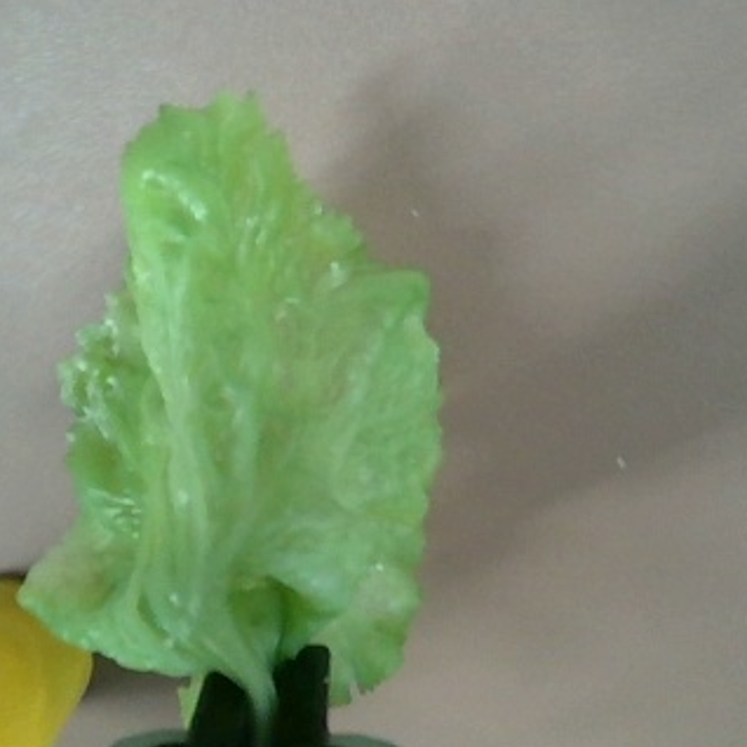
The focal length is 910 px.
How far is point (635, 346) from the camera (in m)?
0.212
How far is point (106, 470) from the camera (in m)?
0.149
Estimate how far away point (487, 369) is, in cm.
21.7
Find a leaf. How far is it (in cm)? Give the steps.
Pixel: (247, 487)
Endpoints: (207, 675), (293, 165)
Size in pixels = sqrt((293 - 207)^2 + (675 - 165)^2) = 517 px
Actual size: about 8.3 cm
Depth = focal length * actual size / size in pixels = 910 * 8.3 / 517 = 14.6 cm
